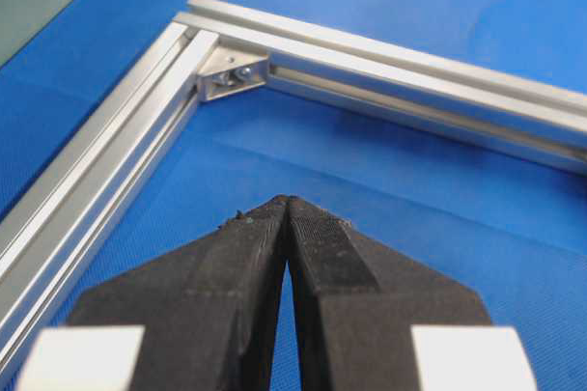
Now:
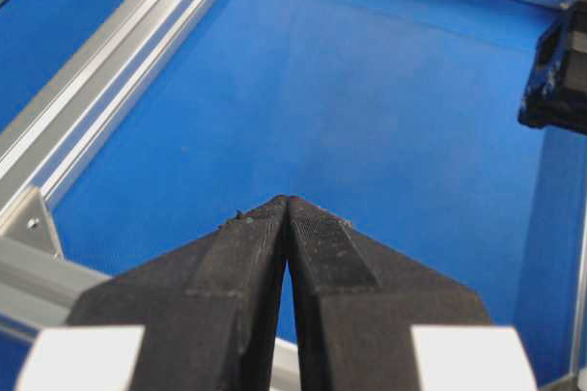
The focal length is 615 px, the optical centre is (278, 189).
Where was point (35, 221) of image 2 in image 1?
out of view
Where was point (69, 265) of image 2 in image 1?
out of view
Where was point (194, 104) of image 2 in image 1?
hidden
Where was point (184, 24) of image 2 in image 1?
[109, 218]
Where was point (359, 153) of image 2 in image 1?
out of view
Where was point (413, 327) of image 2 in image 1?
on the gripper
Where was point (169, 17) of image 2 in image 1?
[84, 221]
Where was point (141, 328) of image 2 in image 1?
on the gripper
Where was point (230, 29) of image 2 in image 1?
[172, 220]
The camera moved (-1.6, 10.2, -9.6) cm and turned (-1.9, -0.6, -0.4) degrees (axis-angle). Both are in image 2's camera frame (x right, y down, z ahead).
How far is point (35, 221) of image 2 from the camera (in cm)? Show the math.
Match in image 1: out of view, so can't triangulate
Estimated depth ≈ 27.9 cm
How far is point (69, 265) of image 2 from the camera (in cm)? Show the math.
Match in image 1: out of view, so can't triangulate
Estimated depth ≈ 25.0 cm
